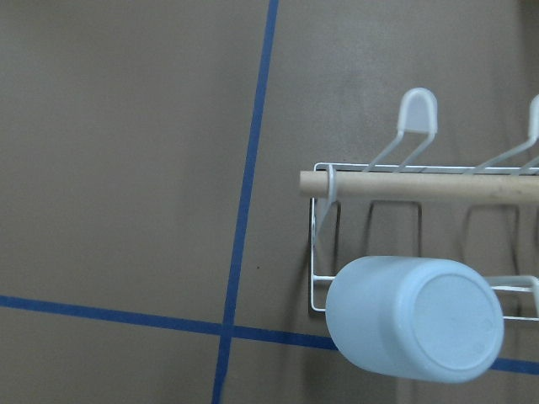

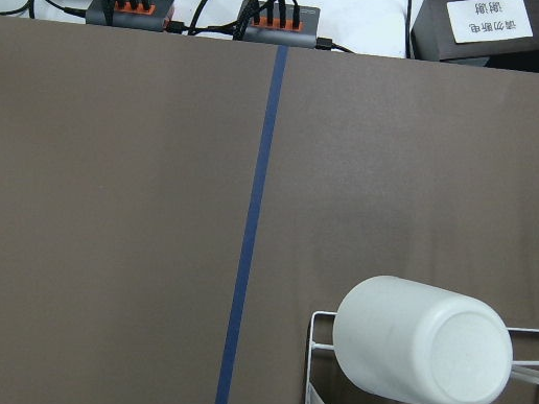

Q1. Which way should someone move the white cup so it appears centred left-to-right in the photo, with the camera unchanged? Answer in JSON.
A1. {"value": "left"}

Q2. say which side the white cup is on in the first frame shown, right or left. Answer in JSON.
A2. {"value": "right"}

